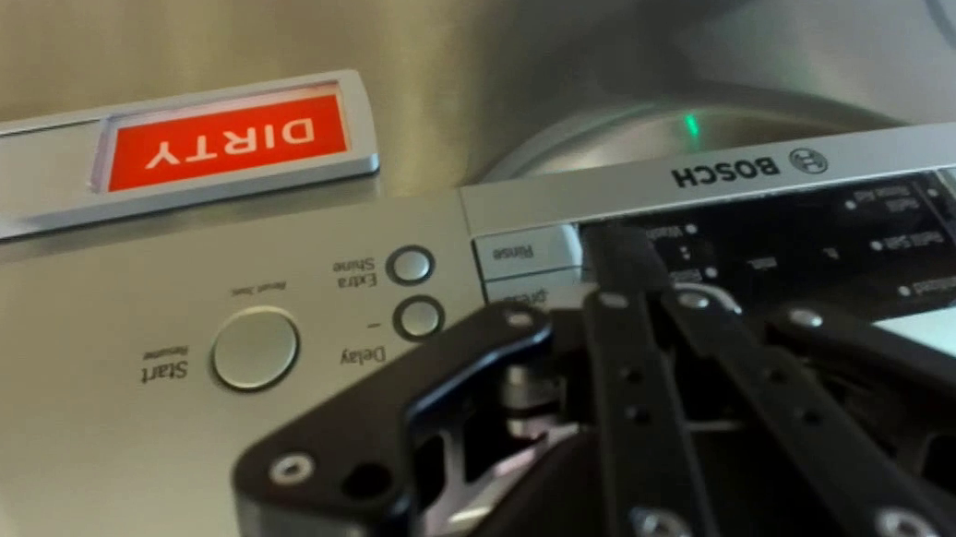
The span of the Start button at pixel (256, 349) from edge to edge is 2.2cm.
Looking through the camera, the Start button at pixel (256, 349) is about 17.0cm away.
